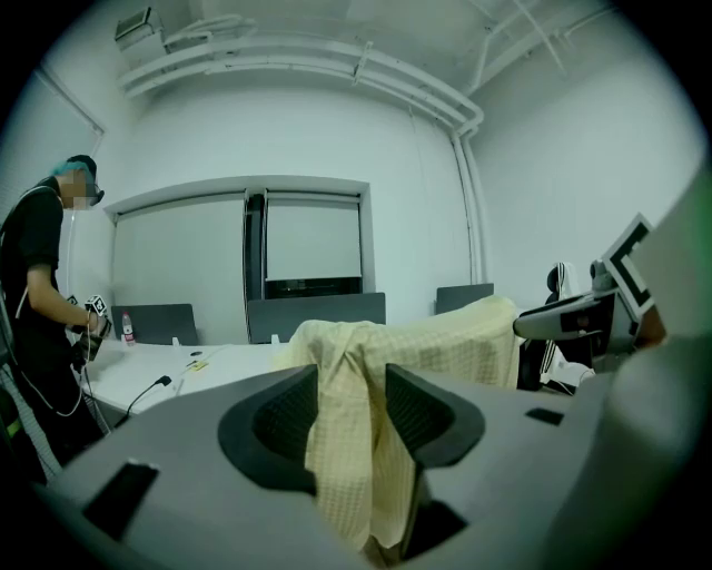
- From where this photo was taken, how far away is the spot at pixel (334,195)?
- about 116.9 cm
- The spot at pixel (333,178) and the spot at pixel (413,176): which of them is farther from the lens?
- the spot at pixel (413,176)
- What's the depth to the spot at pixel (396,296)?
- about 115.2 cm
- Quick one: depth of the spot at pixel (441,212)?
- about 129.6 cm
